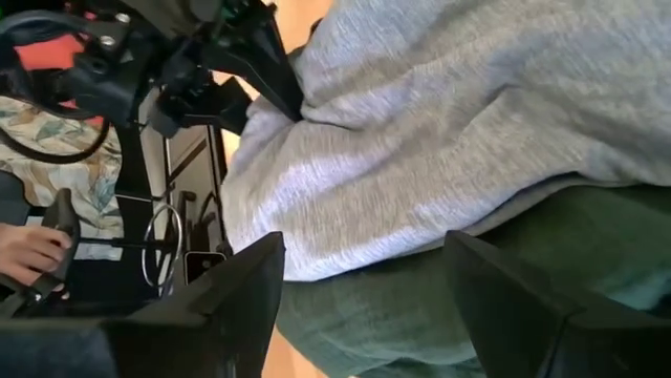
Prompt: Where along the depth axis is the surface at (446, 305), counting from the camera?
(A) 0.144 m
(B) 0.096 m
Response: A

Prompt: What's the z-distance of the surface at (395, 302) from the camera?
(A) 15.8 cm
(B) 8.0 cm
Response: A

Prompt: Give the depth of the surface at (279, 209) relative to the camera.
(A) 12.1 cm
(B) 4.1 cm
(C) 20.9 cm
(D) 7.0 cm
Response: C

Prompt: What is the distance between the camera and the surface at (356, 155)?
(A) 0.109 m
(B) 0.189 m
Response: B

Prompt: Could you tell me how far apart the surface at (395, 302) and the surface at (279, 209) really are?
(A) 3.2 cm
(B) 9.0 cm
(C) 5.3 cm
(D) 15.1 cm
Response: B

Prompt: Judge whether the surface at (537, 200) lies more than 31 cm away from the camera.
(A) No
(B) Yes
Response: A

